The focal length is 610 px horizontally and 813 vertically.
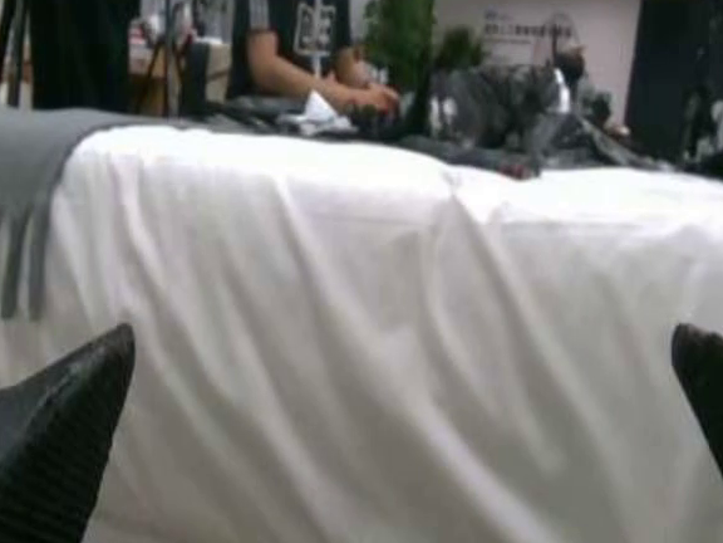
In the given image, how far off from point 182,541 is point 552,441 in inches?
13.46

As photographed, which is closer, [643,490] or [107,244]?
[643,490]

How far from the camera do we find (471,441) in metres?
0.386

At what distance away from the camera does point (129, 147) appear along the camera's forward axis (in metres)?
0.556

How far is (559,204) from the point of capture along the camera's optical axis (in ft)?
1.298

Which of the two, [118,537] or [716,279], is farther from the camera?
[118,537]

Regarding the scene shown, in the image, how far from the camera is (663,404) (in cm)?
33.6

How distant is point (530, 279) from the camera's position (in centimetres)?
37.7

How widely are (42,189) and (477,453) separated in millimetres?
449

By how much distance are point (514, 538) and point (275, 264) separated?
21.9cm

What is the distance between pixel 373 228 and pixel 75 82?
39.28 inches

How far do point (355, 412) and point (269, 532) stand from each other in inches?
4.60

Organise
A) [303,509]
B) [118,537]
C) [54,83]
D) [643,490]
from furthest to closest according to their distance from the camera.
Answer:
[54,83]
[118,537]
[303,509]
[643,490]

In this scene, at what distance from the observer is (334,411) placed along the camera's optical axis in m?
0.429

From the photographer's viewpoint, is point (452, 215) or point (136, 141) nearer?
point (452, 215)

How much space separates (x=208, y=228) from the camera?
1.602 feet

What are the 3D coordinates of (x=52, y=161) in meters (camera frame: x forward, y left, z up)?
(0.590, 0.295, 0.078)

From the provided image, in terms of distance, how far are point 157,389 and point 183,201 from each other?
0.125 meters

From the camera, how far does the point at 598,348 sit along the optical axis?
1.161 feet

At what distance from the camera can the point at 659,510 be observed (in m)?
0.333

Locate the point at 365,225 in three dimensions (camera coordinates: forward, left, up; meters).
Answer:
(0.428, -0.004, 0.023)

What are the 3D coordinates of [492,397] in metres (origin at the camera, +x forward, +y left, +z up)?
(0.379, -0.082, -0.059)

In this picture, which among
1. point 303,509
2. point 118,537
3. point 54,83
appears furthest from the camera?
point 54,83
